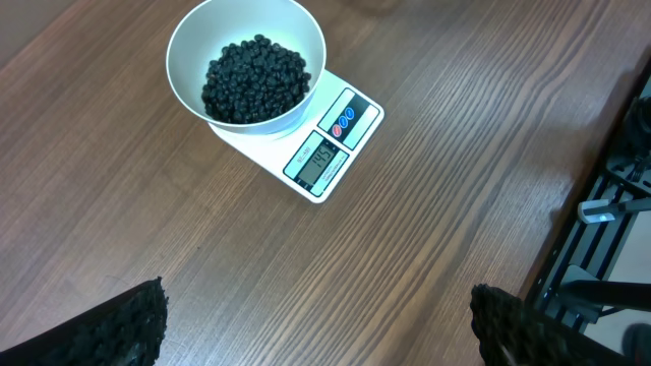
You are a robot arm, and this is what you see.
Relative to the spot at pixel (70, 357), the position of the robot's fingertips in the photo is higher.
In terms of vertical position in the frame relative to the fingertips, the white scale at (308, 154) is further up.
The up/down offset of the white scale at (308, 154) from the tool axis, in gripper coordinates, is 7.3 centimetres down.
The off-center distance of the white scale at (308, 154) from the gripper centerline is 2.3 centimetres left.
